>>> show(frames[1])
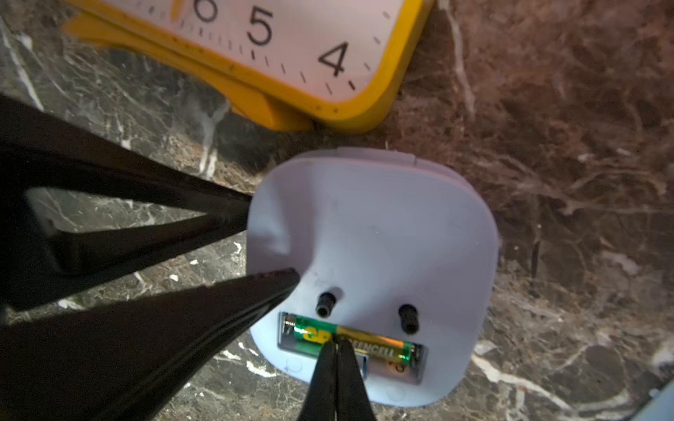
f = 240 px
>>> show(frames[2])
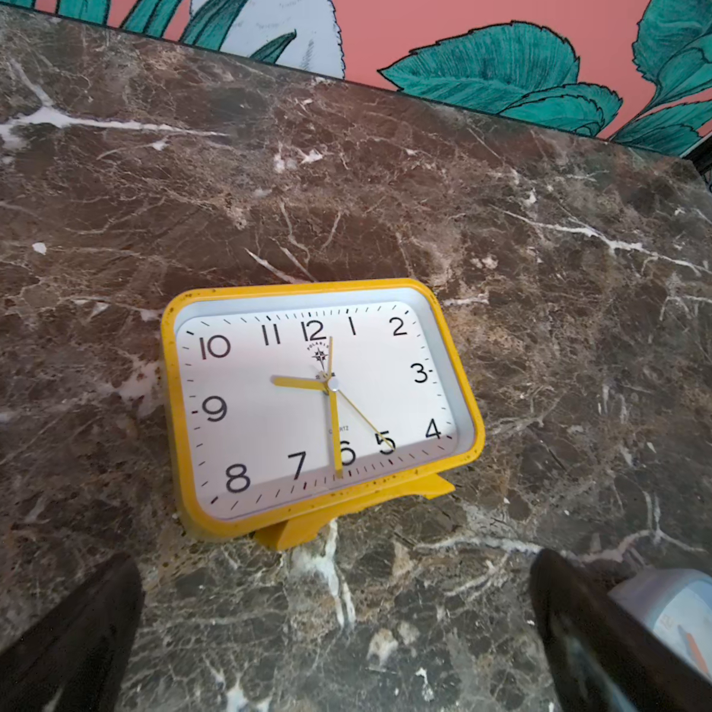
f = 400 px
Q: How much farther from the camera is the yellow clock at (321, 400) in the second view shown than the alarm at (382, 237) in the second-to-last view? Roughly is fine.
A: 11cm.
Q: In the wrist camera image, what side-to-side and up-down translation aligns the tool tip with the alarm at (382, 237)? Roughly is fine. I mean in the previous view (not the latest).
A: 2cm to the right / 5cm up.
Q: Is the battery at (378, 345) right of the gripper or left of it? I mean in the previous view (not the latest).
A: Right.
